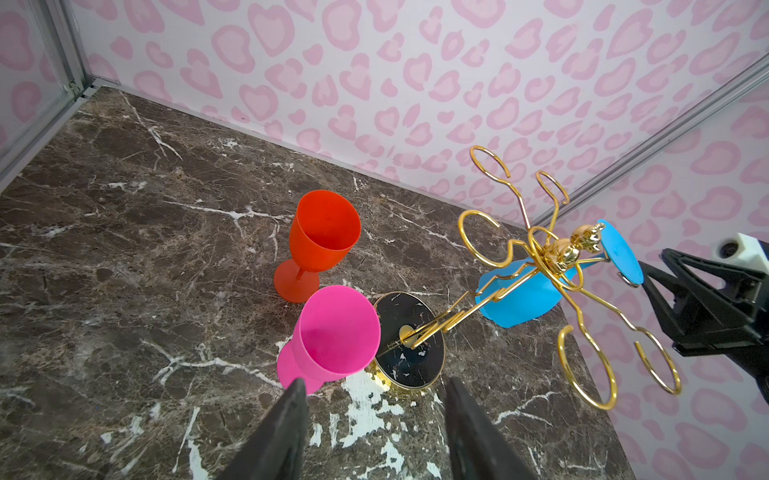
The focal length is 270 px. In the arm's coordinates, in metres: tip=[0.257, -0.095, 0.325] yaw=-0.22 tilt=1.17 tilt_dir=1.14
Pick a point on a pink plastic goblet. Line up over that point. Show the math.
Pink plastic goblet: pixel (332, 347)
Where the gripper would land: (250, 444)
Gap right in the image ≈ 0.064 m
Gap up in the image ≈ 0.092 m
Image right, in the arm's axes = (cos(yaw), sin(yaw)) = (cos(-0.22), sin(-0.22)) = (0.976, -0.218)
Image up, in the arm's axes = (-sin(yaw), cos(yaw)) = (0.218, 0.976)
Move = gap right × image right + gap up × image up = 0.064 × (0.976, -0.218) + 0.092 × (0.218, 0.976) = (0.083, 0.076) m
Target = tip + move = (0.257, -0.095) + (0.083, 0.076) = (0.340, -0.019) m
Distance to move = √(0.083² + 0.076²) = 0.113 m
Lined up before the move (within 0.02 m)? 0.113 ≥ 0.02, so no
